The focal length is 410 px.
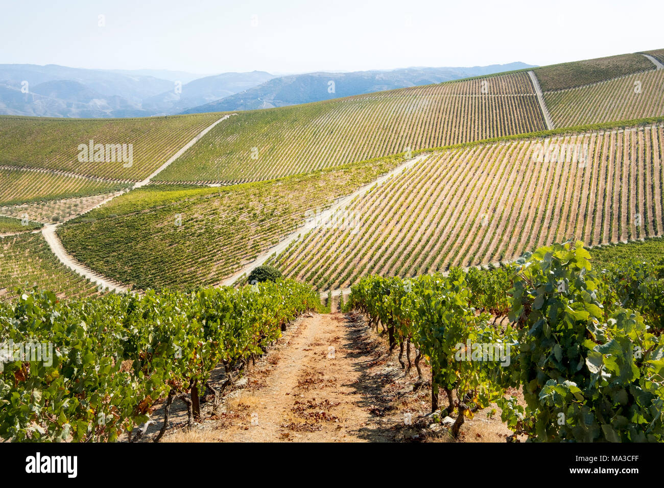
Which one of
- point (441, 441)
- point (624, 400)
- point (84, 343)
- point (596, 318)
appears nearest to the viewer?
point (624, 400)

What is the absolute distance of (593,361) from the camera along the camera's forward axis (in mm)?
3766

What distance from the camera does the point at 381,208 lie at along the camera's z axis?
146ft

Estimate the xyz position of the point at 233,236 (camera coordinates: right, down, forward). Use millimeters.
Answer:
(-10868, -819, 45156)

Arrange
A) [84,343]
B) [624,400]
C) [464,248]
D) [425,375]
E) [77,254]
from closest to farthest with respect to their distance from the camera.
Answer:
1. [624,400]
2. [84,343]
3. [425,375]
4. [464,248]
5. [77,254]

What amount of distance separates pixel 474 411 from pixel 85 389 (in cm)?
633

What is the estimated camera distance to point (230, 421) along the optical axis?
8914 mm

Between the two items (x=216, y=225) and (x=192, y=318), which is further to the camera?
(x=216, y=225)

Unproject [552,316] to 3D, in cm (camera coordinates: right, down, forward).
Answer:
(236, 77, 437)

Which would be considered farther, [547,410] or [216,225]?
[216,225]

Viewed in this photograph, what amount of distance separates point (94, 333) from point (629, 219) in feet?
146

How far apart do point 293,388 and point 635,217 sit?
132 feet

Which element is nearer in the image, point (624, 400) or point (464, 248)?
point (624, 400)

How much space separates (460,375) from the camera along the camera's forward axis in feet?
24.5

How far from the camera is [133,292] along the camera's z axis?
3575 centimetres

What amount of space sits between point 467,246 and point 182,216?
35.0 metres

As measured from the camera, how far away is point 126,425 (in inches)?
231

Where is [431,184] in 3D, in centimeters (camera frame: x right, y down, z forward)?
(1182, -704, 4834)

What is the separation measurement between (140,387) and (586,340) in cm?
617

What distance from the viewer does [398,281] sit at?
17859 mm

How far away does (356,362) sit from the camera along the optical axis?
15.3 m

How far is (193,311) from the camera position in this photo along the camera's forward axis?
1006 cm

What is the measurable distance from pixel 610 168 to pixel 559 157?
6.10 metres
